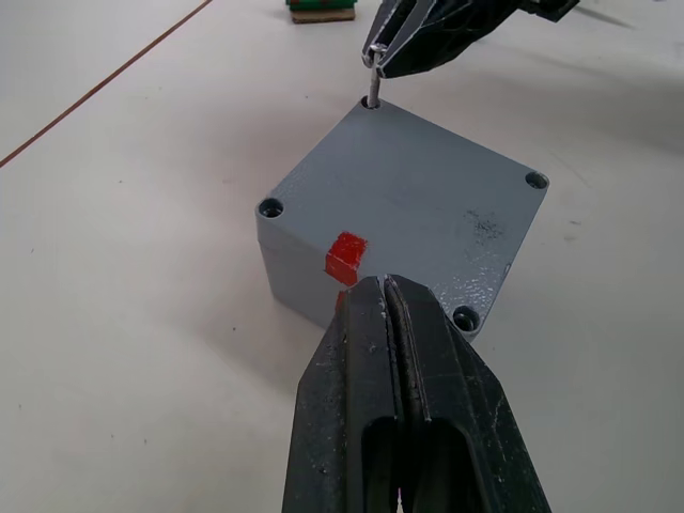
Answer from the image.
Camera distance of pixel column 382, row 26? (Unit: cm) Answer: It's 14.0cm away.
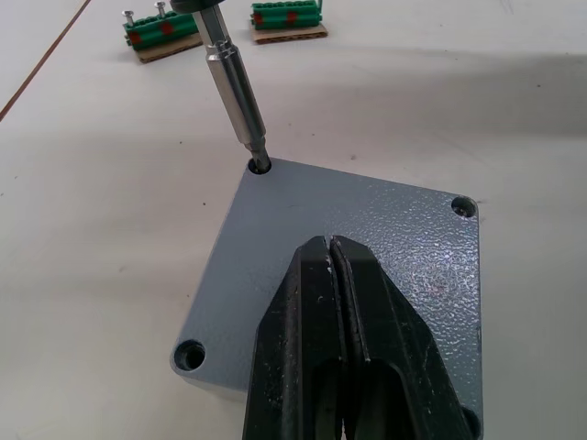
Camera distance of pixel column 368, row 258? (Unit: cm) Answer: It's 8.7cm away.
